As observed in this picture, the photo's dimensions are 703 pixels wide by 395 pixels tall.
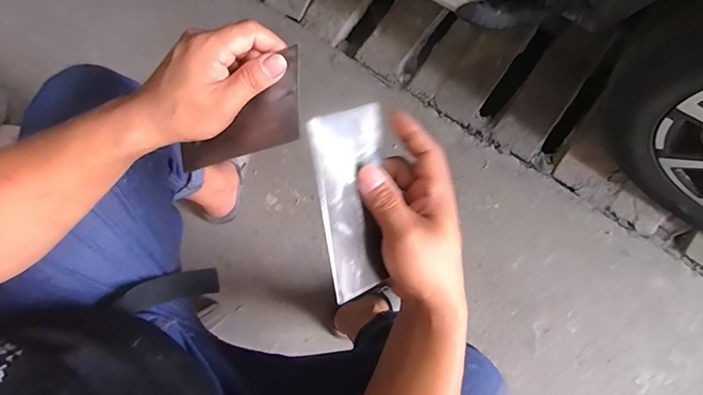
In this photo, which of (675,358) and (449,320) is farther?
(675,358)

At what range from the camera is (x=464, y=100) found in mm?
951

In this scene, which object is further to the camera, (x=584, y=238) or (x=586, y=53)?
(x=586, y=53)

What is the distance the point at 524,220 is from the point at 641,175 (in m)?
0.21

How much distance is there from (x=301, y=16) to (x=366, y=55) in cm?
18.7

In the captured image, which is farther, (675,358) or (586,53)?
(586,53)

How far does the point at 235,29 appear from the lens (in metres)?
0.30

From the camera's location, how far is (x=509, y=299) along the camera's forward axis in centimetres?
82.7

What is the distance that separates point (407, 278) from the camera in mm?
291

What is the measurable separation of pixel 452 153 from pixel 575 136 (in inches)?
11.25

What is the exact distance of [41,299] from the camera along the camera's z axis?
41.7 cm

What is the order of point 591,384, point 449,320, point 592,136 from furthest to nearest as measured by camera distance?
point 592,136 → point 591,384 → point 449,320

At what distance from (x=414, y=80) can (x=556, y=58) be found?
32.7cm

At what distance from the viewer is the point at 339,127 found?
295mm

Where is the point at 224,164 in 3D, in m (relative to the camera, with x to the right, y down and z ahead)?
(-0.244, -0.063, 0.792)

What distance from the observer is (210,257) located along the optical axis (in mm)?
859

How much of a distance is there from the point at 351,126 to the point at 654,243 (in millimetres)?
849

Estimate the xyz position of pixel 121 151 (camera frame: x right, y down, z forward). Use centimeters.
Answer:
(-17.4, -3.5, 31.2)

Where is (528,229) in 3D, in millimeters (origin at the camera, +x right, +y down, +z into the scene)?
(361, 65, 842)

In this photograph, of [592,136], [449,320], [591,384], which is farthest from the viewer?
[592,136]

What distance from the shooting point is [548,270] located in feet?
2.74

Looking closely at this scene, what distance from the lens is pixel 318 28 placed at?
1011 millimetres

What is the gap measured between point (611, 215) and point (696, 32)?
0.47m
